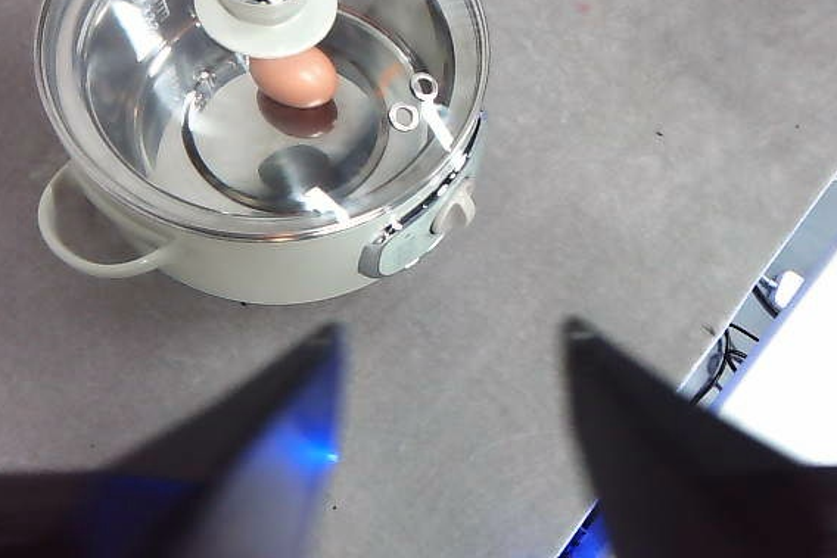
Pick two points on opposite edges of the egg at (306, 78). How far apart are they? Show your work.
Real size ≈ 4.7 cm
Edges: (259, 88), (335, 73)
Size in pixels = √((335 − 259)² + (88 − 73)²) = 77 px
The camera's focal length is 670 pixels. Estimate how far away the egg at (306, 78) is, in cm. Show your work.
Distance = focal length × real size ÷ size in pixels = 670 × 4.7 ÷ 77 = 40.9 cm
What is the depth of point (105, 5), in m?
0.38
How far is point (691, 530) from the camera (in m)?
0.08
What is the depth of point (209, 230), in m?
0.33
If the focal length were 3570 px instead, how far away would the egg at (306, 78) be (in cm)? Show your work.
Distance = focal length × real size ÷ size in pixels = 3570 × 4.7 ÷ 77 = 217.9 cm
